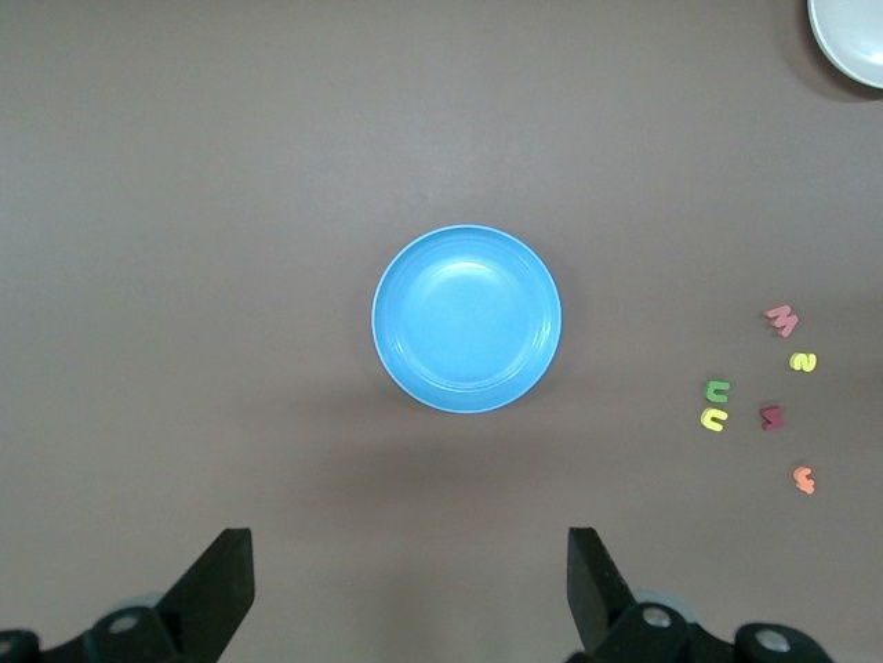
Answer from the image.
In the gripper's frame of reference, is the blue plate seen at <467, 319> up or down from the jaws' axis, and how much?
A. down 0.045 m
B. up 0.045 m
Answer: B. up 0.045 m
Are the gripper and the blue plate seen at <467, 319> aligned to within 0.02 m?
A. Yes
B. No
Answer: B. No
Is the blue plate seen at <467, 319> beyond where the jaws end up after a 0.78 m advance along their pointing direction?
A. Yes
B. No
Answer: B. No
